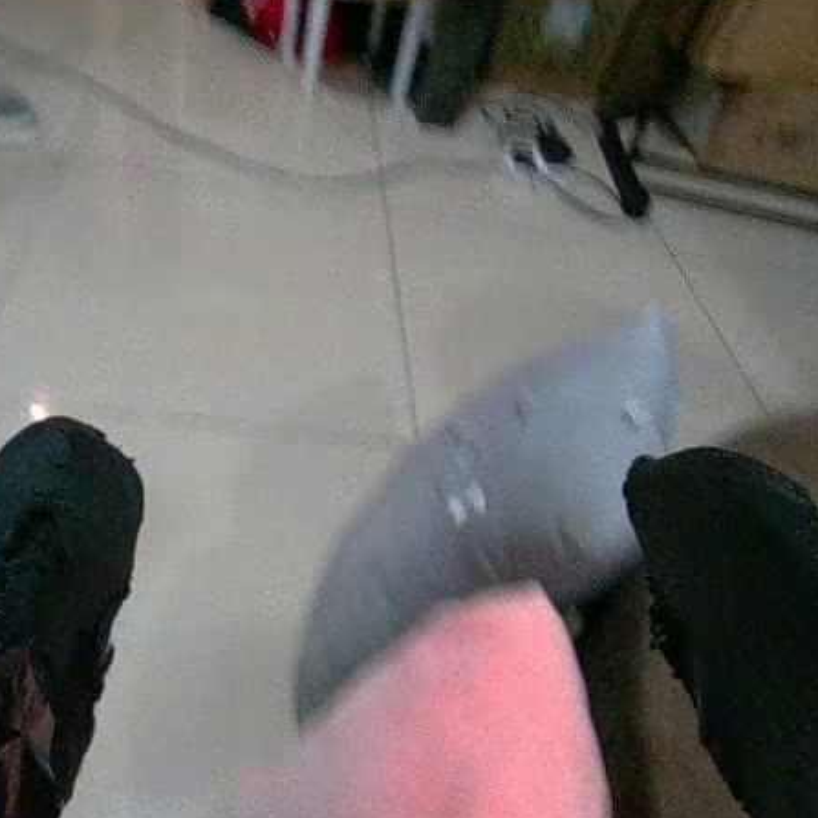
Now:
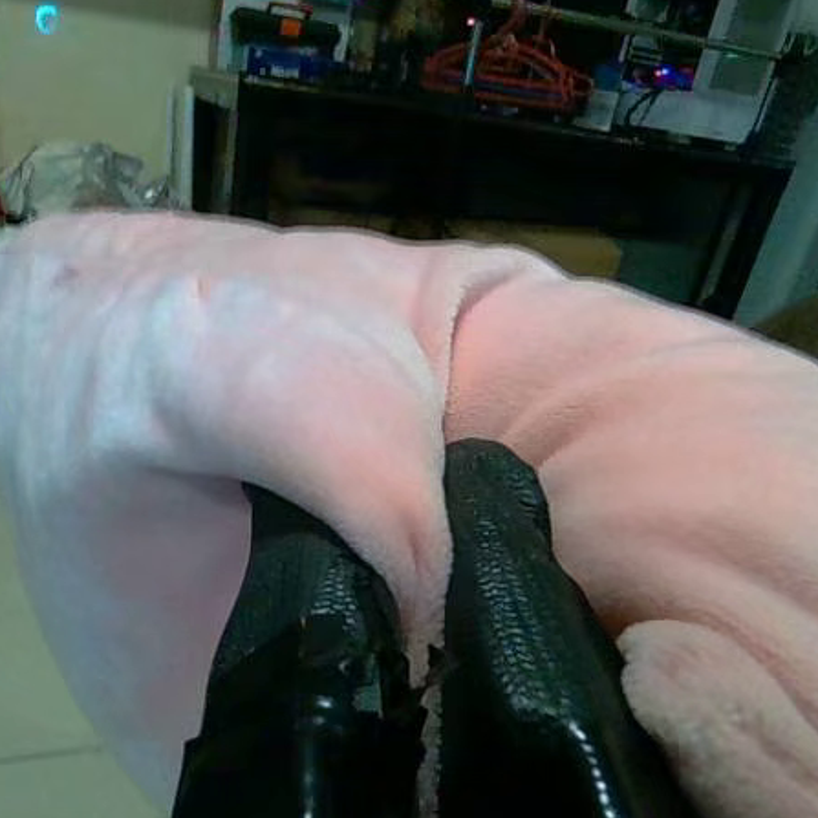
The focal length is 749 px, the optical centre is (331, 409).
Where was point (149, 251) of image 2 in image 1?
out of view
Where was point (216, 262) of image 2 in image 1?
out of view
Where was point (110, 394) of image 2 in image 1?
out of view
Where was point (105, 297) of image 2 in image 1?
out of view
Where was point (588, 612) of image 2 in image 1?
on the gripper
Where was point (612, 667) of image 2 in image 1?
on the gripper
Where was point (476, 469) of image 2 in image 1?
on the gripper
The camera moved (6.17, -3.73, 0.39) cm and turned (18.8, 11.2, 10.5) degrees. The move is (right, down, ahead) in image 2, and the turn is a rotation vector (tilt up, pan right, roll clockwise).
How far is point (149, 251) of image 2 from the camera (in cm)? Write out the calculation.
In image 1: out of view, so can't triangulate
Estimated depth ≈ 15.3 cm
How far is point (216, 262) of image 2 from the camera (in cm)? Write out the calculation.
In image 1: out of view, so can't triangulate
Estimated depth ≈ 12.7 cm
